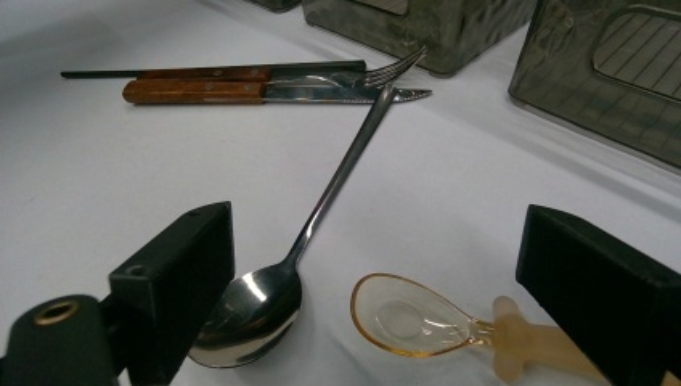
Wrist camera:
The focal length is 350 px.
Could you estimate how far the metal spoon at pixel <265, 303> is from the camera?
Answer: About 12.4 centimetres
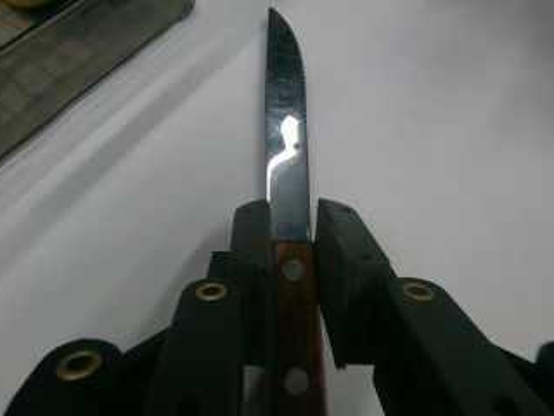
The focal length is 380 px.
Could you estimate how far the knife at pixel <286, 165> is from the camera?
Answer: About 10.9 centimetres
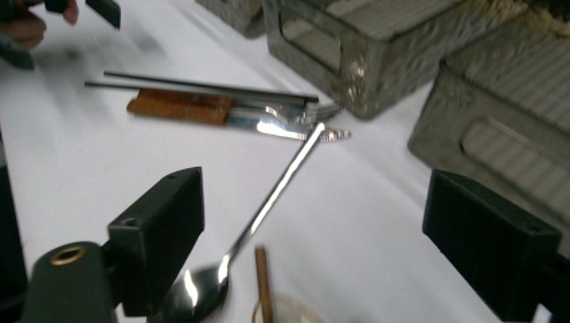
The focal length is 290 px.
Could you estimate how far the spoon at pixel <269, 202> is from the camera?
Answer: About 21.1 centimetres
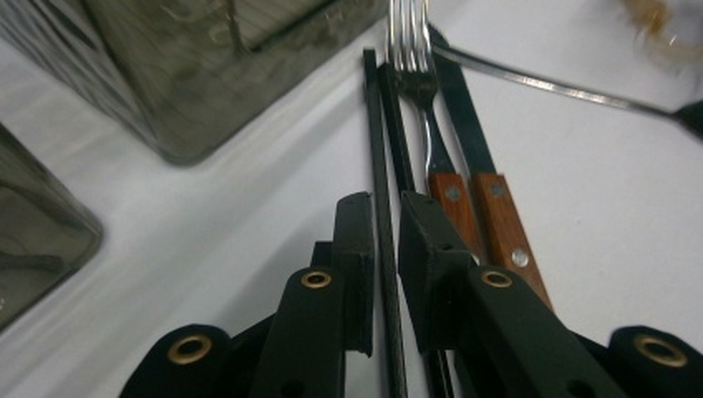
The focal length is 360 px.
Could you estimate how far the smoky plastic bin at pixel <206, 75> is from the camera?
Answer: About 11.4 centimetres
